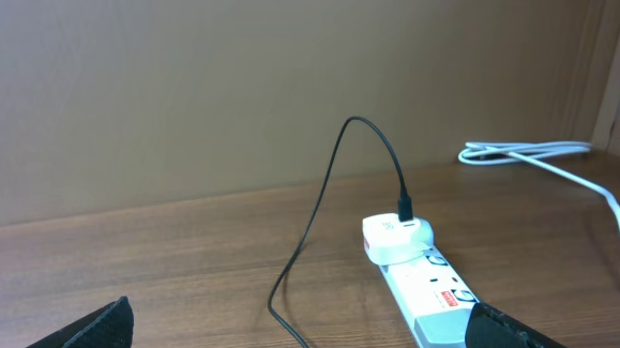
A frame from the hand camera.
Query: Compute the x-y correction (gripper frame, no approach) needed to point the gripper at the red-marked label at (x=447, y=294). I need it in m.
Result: 0.130 m right, 0.141 m down
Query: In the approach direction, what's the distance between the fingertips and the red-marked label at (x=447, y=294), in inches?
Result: 6.8 in
